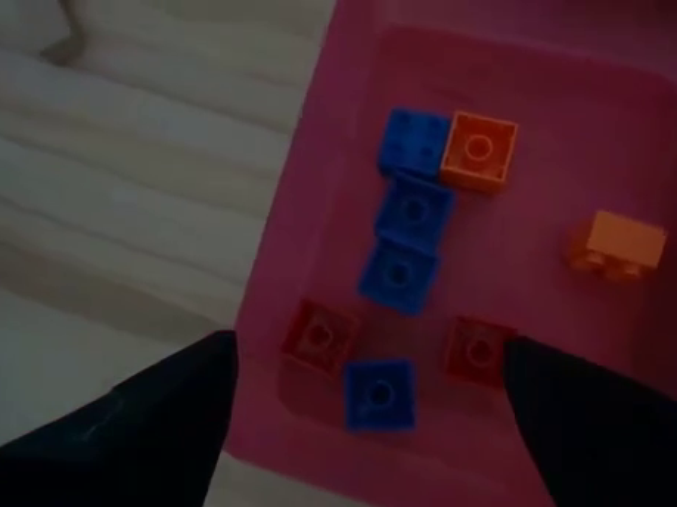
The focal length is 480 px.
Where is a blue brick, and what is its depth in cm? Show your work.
Pixel: (379, 380)
Opposite edges: (378, 362), (381, 431)
Apparent size = sqrt((381 - 378)^2 + (431 - 362)^2) = 69 px
True size: about 3.3 cm
Distance from the camera = focal length * true size / apparent size = 480 * 3.3 / 69 = 23.0 cm
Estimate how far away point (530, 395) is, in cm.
9.4
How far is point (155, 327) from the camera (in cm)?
27.6
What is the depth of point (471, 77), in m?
0.273
